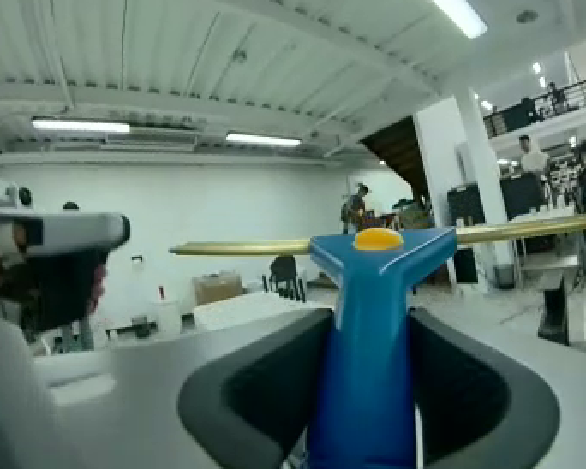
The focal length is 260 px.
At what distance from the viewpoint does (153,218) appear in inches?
169.87

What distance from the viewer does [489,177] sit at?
7.990 ft

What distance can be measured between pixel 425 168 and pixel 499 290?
2.012 meters

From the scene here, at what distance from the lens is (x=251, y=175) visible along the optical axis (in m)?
5.107

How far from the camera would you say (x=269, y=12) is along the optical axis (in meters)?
1.609

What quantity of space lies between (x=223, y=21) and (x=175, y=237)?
345.7 cm

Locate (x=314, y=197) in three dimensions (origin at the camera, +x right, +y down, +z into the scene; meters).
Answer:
(0.454, -0.804, 5.704)

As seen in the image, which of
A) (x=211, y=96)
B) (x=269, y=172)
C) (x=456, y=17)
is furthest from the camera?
(x=269, y=172)

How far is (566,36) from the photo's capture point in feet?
4.001

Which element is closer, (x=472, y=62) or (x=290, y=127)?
(x=472, y=62)

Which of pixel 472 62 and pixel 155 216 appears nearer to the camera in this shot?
pixel 472 62

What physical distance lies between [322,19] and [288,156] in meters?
3.338

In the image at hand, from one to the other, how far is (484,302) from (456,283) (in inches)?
16.40

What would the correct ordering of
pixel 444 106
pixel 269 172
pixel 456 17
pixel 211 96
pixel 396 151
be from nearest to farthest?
pixel 456 17 → pixel 211 96 → pixel 444 106 → pixel 396 151 → pixel 269 172

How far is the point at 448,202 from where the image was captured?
3412mm

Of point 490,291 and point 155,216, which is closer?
point 490,291

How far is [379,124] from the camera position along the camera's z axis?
3.796 meters

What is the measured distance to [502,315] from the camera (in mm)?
1839

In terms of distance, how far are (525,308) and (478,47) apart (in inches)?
118.26

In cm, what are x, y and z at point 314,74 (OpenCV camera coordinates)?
(16.7, -188.5, 273.0)

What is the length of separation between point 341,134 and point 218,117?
2.205 meters

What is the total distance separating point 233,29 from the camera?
193.4cm

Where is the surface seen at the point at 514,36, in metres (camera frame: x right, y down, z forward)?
(2.401, -2.240, 1.661)
